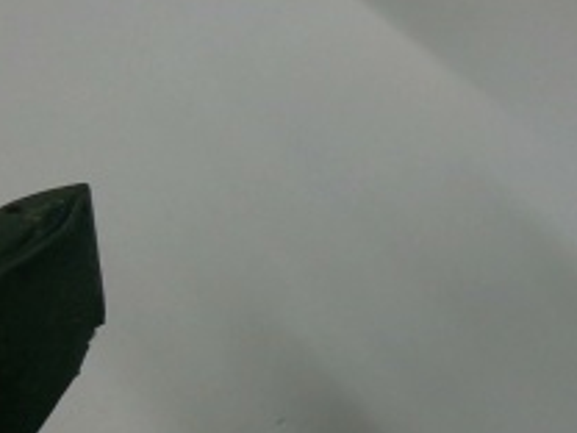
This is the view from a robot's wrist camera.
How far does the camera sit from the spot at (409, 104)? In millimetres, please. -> 212 mm.
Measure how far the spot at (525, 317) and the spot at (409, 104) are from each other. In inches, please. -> 3.3 in.
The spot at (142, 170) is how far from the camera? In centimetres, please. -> 20.5 cm.
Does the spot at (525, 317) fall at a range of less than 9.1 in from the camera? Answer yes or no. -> Yes.
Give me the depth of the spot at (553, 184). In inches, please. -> 7.7 in.
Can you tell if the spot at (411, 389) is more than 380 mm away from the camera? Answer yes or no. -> No.
